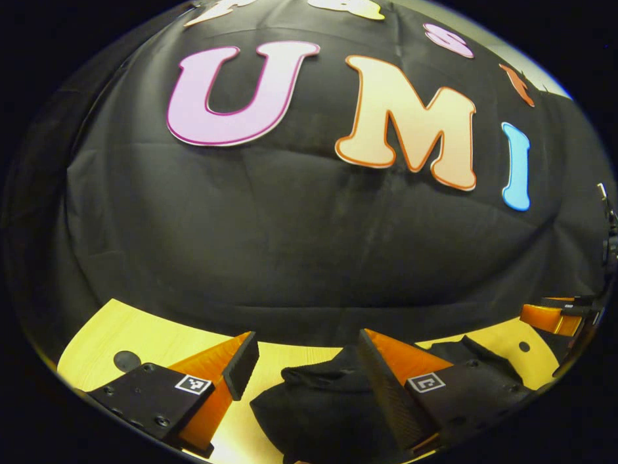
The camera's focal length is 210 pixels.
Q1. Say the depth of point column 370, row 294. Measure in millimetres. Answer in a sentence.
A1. In this image, the depth of point column 370, row 294 is roughly 437 mm.

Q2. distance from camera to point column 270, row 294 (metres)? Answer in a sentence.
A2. From where the picture was taken, point column 270, row 294 is about 0.417 m away.

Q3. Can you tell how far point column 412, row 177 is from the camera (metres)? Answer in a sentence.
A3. The camera is separated from point column 412, row 177 by 0.342 m.

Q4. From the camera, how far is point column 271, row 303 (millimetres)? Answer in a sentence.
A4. Measured from the camera, point column 271, row 303 is 424 mm away.

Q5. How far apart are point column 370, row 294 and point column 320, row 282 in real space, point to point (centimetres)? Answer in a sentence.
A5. Measured in 3D, the distance from point column 370, row 294 to point column 320, row 282 is 12.5 cm.

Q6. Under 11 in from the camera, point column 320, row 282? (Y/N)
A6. N

